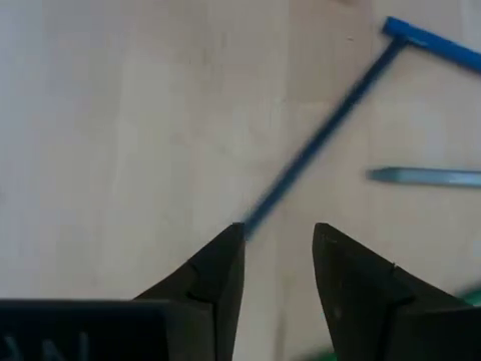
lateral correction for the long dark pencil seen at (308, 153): Right
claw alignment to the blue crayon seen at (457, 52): 9.9 cm right; 6.3 cm up
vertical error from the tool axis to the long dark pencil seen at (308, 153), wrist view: 1.1 cm up
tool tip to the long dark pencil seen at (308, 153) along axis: 7.1 cm
